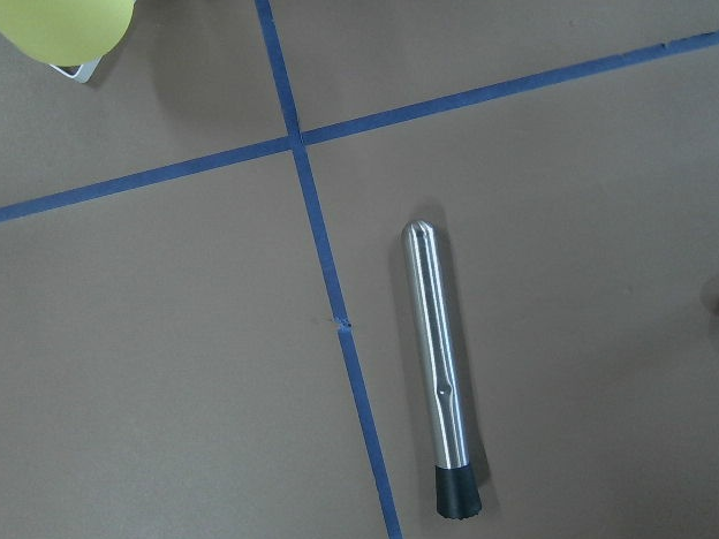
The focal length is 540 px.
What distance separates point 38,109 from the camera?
37.6 cm

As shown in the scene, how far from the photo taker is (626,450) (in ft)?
1.301

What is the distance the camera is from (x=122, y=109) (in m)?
0.376

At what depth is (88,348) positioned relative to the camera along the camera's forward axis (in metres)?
0.389

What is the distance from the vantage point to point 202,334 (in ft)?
1.276

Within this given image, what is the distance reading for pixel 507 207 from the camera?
382mm

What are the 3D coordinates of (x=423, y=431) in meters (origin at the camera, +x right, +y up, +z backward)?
(0.047, -0.119, -0.395)

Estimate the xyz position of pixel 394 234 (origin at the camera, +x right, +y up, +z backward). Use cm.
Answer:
(2.5, 2.5, -38.4)

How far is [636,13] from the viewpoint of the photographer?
372 millimetres

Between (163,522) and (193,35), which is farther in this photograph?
(163,522)

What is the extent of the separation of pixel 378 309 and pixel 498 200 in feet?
0.378

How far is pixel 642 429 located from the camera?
395 millimetres

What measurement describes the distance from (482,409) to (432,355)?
59 millimetres

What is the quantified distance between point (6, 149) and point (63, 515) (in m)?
0.272

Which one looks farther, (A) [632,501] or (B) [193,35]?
(A) [632,501]

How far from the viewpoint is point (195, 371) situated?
0.391 meters

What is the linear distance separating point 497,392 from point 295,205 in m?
0.200

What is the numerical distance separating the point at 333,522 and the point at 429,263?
20.7cm

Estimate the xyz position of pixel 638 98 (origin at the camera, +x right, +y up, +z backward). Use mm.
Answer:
(197, 120, -377)

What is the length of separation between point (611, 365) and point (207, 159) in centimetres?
32.7
